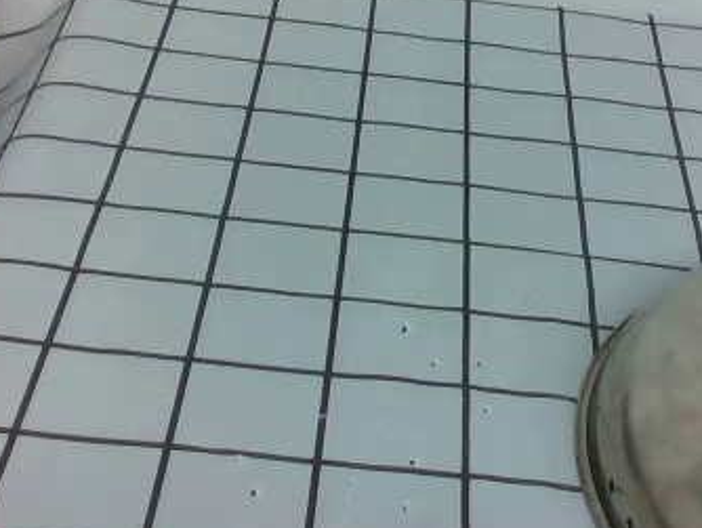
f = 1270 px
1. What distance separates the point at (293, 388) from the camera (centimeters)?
The depth is 42 cm.
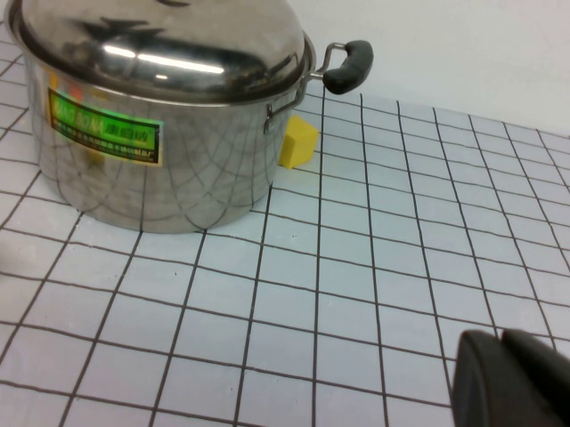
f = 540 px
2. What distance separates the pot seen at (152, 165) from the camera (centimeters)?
The depth is 41 cm.
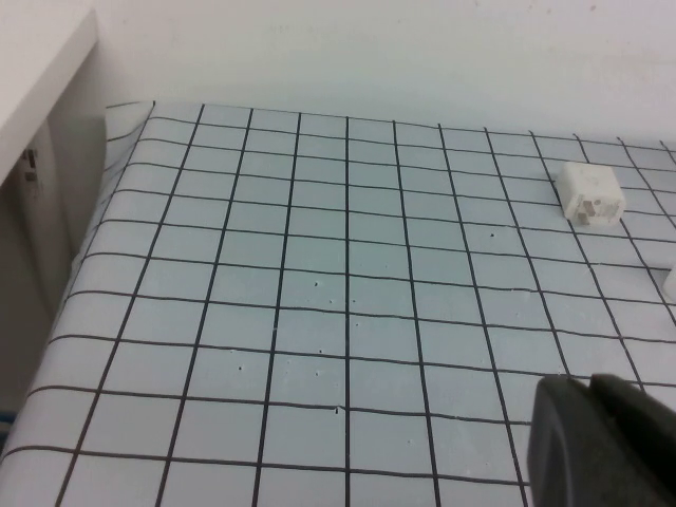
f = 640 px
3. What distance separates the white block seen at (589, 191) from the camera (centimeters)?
The depth is 53 cm.
